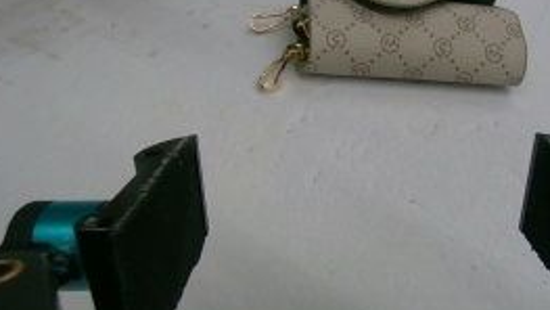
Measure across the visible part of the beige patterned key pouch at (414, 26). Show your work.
True span ≈ 12.8 cm
Opposite edges: (254, 29), (519, 25)
Span in pixels = √((519 - 254)² + (29 - 25)²) = 265 px
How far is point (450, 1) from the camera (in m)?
0.22
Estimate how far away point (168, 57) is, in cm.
20.9
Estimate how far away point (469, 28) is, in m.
0.21
